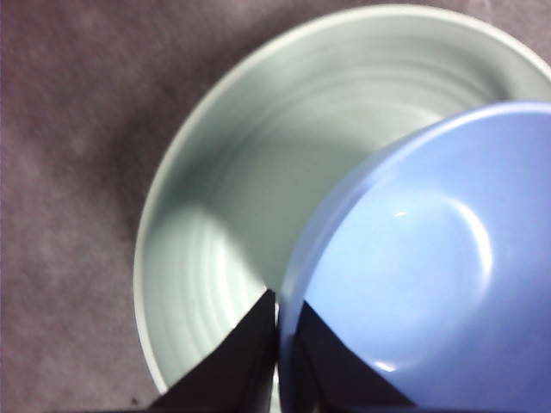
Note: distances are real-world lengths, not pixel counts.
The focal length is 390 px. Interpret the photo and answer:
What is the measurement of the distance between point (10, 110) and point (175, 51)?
0.214 feet

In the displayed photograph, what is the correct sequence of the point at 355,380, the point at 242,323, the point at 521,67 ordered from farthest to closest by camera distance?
the point at 521,67
the point at 242,323
the point at 355,380

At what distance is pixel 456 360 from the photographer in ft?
0.533

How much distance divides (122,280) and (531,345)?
0.167 metres

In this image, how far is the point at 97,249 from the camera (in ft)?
0.525

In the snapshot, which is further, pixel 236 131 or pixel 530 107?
pixel 236 131

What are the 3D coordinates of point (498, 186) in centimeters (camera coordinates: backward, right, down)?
(-15.0, 8.2, -0.8)

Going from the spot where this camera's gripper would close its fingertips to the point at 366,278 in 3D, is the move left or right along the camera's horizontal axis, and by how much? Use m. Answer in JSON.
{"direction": "right", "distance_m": 0.033}

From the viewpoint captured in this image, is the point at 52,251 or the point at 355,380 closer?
the point at 355,380

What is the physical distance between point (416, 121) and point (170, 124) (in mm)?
102

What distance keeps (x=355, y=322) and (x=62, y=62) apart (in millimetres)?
151

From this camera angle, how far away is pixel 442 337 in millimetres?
165

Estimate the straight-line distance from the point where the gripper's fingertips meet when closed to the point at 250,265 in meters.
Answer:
0.045

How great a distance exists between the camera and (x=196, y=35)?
15.4 centimetres

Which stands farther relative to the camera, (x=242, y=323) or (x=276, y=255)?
(x=276, y=255)

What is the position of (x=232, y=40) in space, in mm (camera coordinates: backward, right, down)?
(-156, -20, -67)

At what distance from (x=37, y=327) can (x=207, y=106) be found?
0.115 metres

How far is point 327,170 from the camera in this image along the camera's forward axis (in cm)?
16.9

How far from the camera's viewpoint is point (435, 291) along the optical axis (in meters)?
0.166

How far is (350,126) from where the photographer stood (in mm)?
165

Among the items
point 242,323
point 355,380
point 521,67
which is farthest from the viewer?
point 521,67

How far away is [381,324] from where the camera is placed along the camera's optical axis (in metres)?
0.161

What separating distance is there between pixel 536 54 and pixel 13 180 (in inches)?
9.01

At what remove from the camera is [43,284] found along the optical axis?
15.9cm

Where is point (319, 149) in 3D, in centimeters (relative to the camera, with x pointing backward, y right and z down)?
(-16.6, 1.6, -2.5)

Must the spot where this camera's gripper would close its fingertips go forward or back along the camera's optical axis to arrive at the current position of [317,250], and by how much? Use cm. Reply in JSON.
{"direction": "back", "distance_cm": 3.0}

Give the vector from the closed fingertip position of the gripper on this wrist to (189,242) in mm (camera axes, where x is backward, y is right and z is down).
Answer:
(-29, -37, -16)
